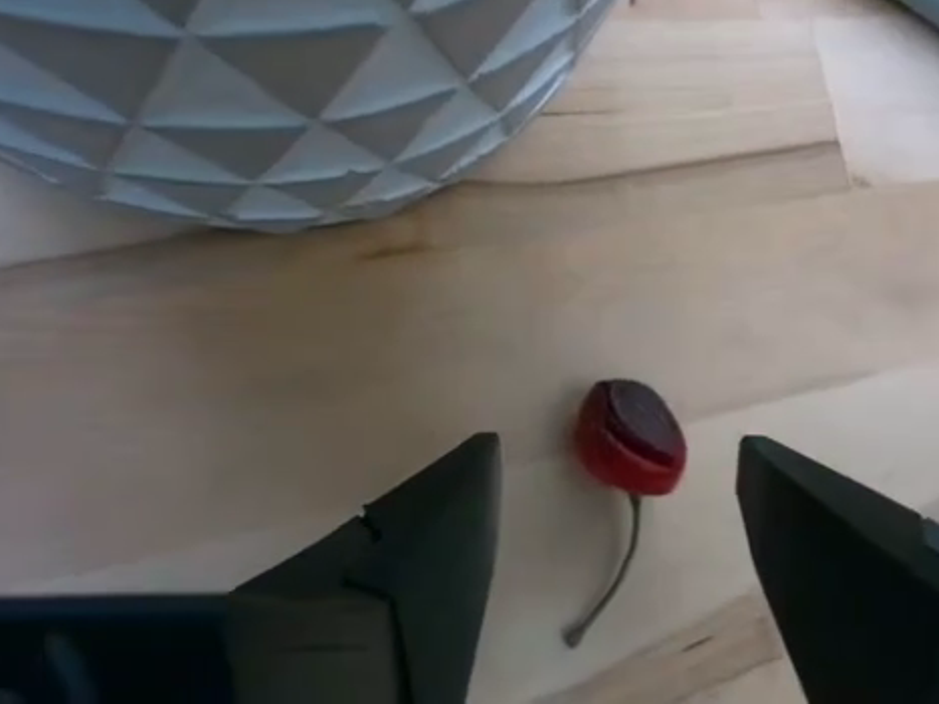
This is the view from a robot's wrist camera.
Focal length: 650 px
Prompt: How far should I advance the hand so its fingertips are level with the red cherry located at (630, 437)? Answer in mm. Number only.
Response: 9

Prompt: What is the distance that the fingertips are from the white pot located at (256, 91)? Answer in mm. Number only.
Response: 76

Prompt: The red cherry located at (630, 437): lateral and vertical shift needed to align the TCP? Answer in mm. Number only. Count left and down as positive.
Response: [-2, +0]

